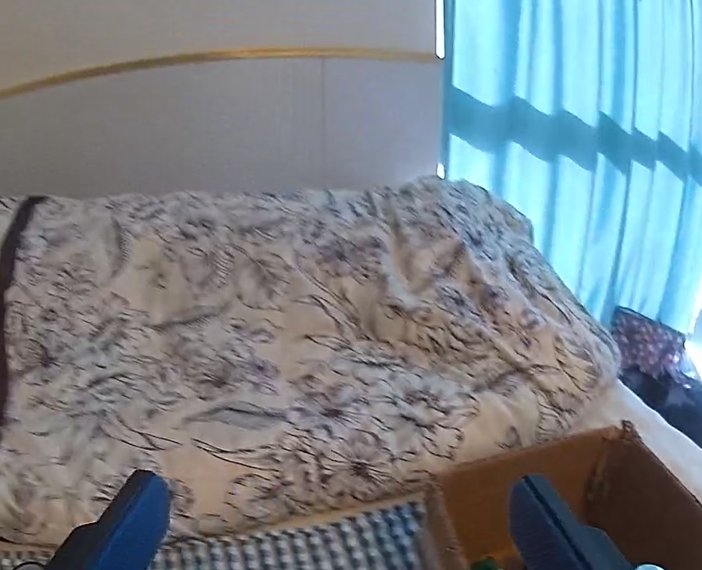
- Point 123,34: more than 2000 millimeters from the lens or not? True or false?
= False.
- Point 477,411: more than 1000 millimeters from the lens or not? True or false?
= False.
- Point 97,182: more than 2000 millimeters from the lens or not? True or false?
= False.
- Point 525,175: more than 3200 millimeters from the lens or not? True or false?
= False.
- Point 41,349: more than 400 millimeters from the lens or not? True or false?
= True.
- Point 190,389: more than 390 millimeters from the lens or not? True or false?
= True.
